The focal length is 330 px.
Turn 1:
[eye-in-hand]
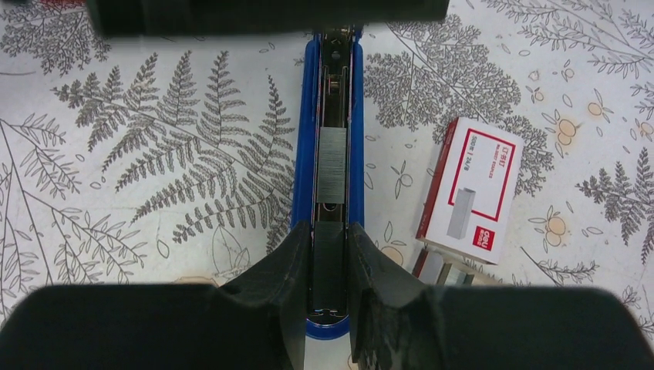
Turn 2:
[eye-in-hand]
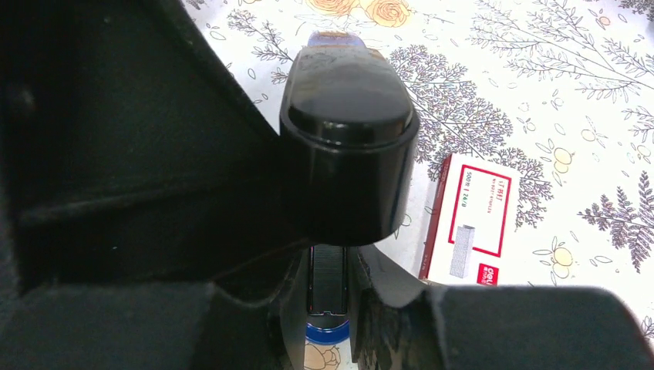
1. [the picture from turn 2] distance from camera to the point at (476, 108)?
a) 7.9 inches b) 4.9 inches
a) 7.9 inches
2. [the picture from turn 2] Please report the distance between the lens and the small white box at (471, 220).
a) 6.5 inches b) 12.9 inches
a) 6.5 inches
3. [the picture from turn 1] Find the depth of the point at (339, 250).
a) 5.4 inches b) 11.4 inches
a) 5.4 inches
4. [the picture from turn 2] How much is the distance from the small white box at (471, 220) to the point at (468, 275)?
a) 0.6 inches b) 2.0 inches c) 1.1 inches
c) 1.1 inches
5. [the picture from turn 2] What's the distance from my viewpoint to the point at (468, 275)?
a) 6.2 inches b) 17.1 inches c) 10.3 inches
a) 6.2 inches
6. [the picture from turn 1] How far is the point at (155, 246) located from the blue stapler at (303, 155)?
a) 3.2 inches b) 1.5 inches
a) 3.2 inches
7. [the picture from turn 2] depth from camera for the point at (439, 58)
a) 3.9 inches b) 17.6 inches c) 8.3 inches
c) 8.3 inches
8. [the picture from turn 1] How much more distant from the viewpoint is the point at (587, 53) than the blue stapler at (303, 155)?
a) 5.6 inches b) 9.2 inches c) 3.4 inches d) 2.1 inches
d) 2.1 inches
